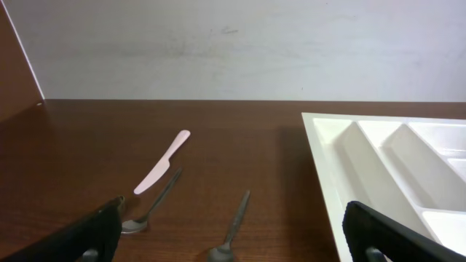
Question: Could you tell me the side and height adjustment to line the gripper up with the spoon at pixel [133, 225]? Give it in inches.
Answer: 4.7 in left and 6.0 in down.

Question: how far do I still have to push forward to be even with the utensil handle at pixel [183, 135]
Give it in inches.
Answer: 13.3 in.

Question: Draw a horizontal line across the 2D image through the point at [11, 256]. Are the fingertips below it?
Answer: No.

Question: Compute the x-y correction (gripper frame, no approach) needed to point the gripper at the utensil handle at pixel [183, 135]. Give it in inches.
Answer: 3.8 in left and 5.3 in down.

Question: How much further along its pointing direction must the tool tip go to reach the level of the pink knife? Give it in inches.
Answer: 9.7 in.

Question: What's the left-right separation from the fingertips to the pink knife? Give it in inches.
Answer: 4.5 in left.

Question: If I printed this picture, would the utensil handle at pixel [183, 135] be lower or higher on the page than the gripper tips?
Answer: Higher.

